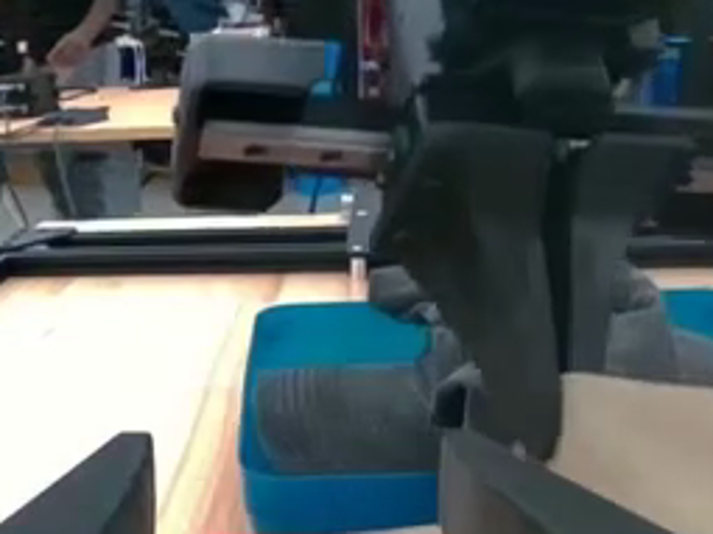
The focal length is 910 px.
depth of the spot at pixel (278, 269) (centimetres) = 79.0
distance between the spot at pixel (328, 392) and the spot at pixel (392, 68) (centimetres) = 20.4
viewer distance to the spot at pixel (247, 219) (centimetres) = 89.5
